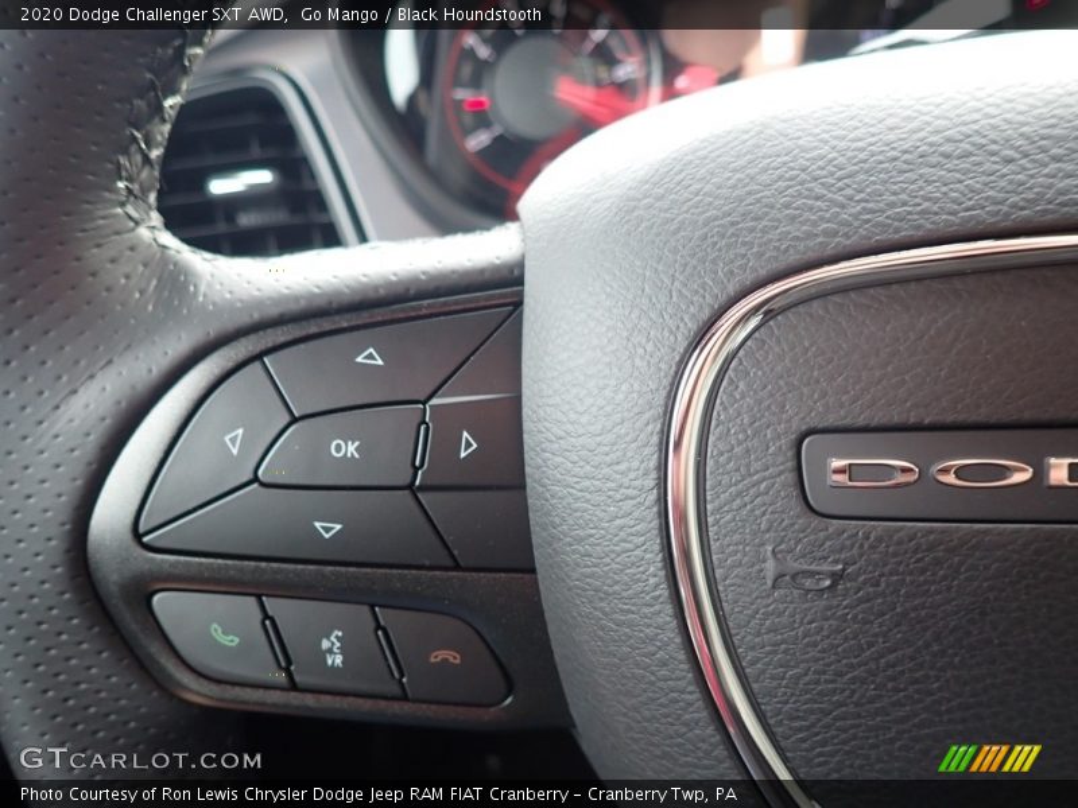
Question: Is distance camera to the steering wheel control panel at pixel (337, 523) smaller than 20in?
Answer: Yes.

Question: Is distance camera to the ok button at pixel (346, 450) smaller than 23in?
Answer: Yes.

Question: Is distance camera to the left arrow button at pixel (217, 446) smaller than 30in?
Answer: Yes.

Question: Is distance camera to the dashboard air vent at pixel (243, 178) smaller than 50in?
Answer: Yes.

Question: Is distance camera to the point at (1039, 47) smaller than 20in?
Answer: Yes.

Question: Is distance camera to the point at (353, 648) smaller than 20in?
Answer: Yes.

